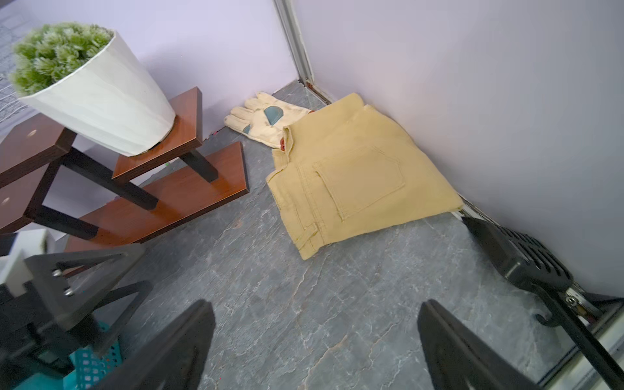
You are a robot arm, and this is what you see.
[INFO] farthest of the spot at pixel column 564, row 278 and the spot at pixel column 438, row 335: the spot at pixel column 564, row 278
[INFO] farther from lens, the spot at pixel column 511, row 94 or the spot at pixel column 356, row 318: the spot at pixel column 356, row 318
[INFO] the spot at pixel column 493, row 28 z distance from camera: 22.6 cm
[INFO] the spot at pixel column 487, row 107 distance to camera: 27.3 cm
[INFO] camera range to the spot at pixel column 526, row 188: 28.5 cm
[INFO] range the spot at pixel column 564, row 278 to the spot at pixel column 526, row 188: 10.6 cm
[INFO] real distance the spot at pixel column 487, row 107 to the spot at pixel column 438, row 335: 29.7 cm
